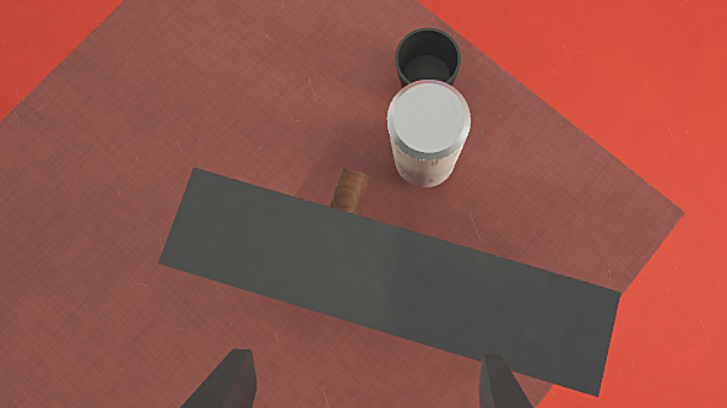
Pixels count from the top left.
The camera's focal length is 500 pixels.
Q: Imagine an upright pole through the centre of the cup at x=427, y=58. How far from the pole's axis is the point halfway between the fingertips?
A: 0.193 metres
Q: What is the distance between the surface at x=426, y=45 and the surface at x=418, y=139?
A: 0.159 metres
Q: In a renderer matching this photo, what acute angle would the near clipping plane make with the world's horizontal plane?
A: 8 degrees
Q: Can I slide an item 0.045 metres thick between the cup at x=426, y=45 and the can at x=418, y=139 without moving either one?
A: no
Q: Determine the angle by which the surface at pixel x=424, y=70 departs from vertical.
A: 90 degrees
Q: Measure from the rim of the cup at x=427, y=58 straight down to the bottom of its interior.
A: 0.045 metres
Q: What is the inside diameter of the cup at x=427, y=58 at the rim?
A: 0.049 metres
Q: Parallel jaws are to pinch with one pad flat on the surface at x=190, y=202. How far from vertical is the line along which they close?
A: 0 degrees
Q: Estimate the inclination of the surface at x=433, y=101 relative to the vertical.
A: 90 degrees
